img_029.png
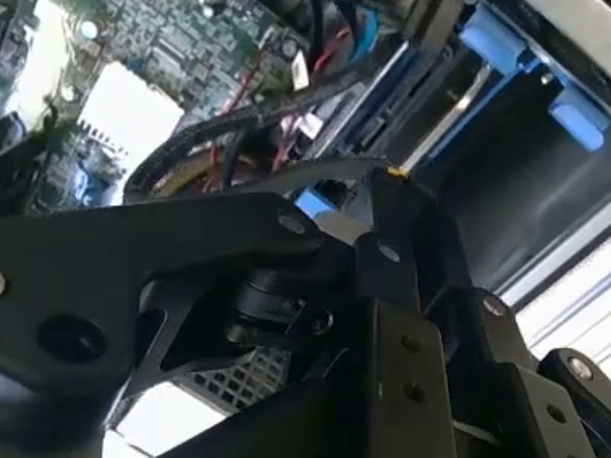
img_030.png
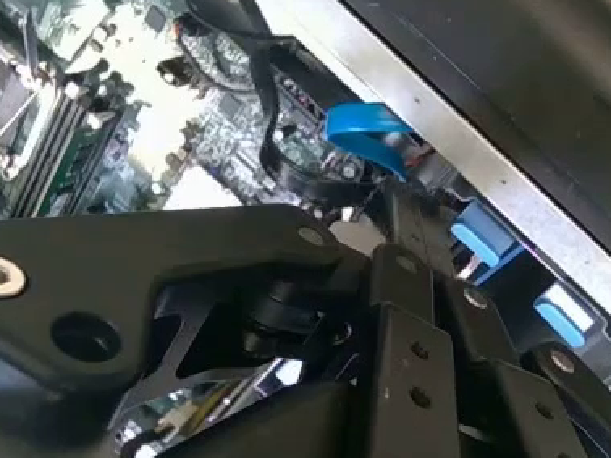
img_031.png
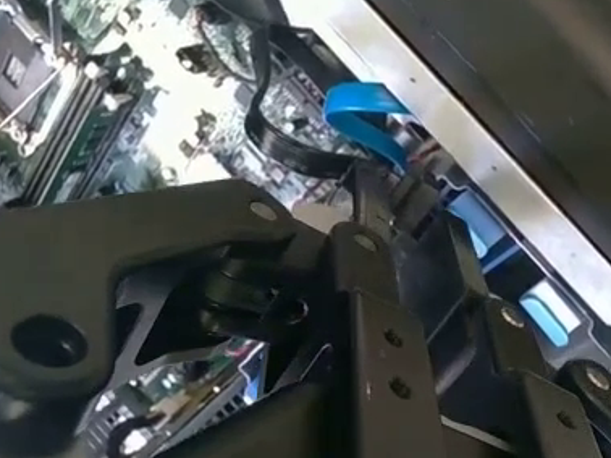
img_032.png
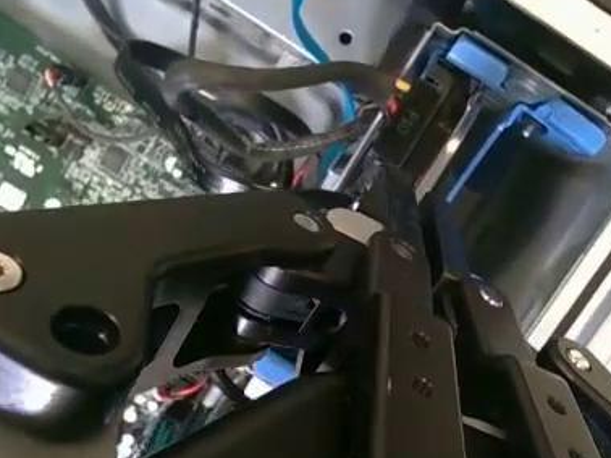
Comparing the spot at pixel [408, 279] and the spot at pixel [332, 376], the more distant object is the spot at pixel [408, 279].
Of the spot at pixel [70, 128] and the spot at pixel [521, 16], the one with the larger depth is the spot at pixel [70, 128].
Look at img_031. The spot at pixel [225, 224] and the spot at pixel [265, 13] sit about 25 cm from each other.
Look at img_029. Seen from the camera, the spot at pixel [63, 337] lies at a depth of 8 cm.
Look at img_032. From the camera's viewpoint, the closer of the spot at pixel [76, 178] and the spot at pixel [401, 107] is the spot at pixel [401, 107].
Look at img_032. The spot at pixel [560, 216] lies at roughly 21 cm from the camera.
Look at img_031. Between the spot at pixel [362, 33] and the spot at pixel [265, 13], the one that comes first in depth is the spot at pixel [362, 33].
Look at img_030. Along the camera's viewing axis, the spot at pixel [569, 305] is 16 cm out.
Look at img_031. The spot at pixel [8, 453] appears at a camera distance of 7 cm.
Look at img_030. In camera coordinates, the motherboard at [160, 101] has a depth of 37 cm.
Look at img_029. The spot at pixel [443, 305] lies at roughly 13 cm from the camera.
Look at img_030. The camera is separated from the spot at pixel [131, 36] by 36 cm.
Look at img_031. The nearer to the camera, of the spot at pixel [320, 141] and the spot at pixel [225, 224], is the spot at pixel [225, 224].
